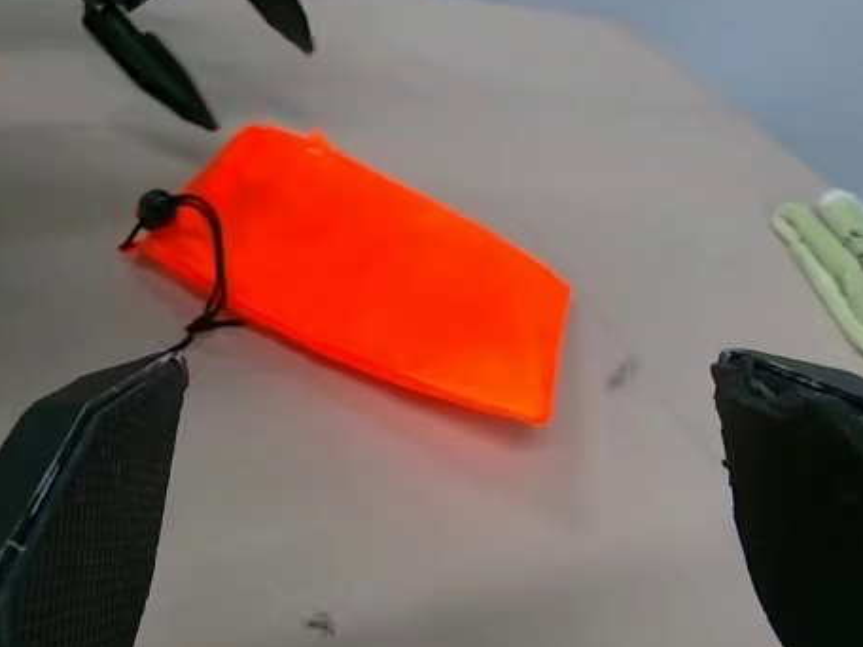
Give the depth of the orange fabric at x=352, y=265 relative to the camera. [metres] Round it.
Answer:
0.34 metres
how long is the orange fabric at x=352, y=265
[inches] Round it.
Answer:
7 inches
